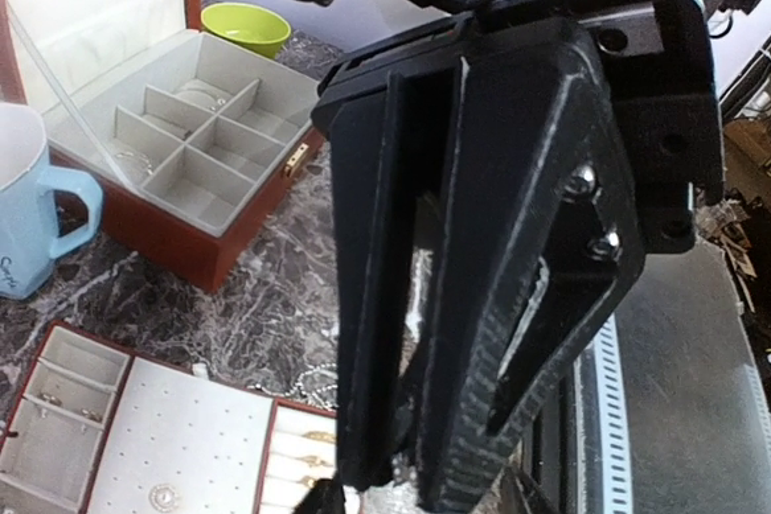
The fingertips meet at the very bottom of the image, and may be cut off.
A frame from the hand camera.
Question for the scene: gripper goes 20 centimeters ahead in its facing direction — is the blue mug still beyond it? no
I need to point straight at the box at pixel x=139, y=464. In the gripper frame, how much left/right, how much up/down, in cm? 14.8 centimeters left, then 9.4 centimeters down
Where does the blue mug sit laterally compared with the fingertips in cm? 22.5 centimeters left
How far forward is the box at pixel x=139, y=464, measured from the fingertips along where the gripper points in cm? 6.9 centimeters
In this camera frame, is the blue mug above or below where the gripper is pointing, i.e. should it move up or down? up
